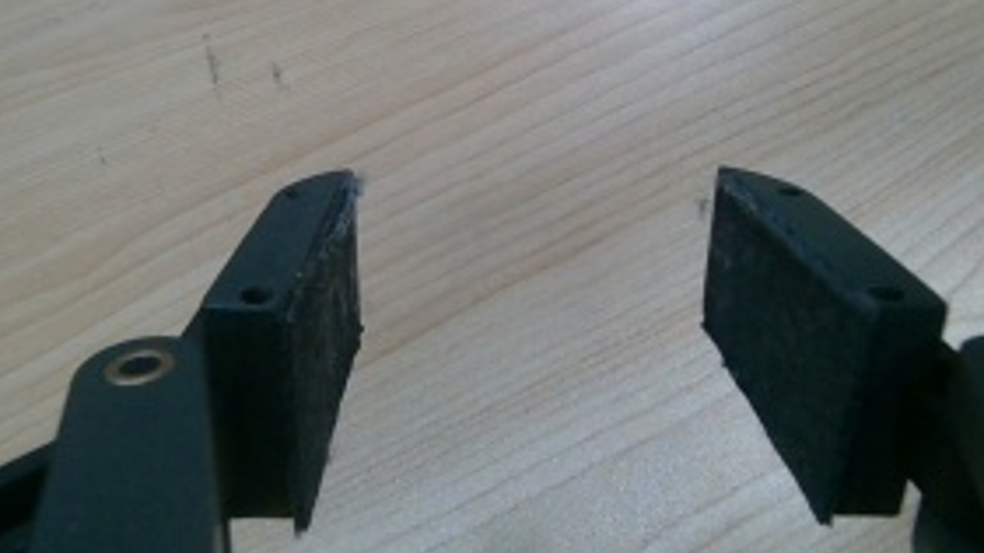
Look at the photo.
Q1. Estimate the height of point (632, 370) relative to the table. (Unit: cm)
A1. 0.0cm.

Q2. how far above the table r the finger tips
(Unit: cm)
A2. 7.3cm.

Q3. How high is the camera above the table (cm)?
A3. 16.6cm.

